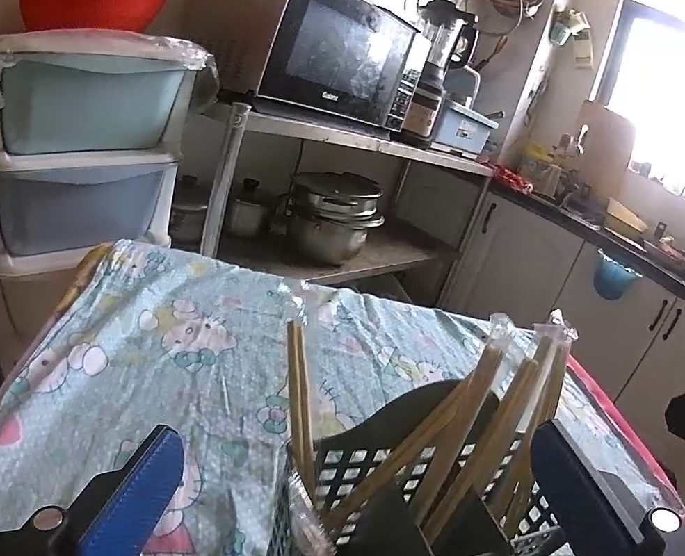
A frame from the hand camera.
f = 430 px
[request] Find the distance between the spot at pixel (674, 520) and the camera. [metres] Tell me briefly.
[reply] The spot at pixel (674, 520) has a depth from the camera of 0.055 metres.
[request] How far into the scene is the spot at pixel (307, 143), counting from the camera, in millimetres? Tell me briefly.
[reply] Seen from the camera, the spot at pixel (307, 143) lies at a depth of 1298 millimetres.
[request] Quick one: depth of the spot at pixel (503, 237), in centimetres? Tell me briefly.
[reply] The spot at pixel (503, 237) has a depth from the camera of 155.3 centimetres.
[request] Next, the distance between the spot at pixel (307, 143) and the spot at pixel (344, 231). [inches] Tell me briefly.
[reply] Going straight from the spot at pixel (307, 143) to the spot at pixel (344, 231) covers 16.5 inches.
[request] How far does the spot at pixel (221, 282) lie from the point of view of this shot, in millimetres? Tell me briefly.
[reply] Along the camera's viewing axis, the spot at pixel (221, 282) is 561 millimetres out.
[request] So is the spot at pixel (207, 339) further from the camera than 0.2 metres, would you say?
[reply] Yes.
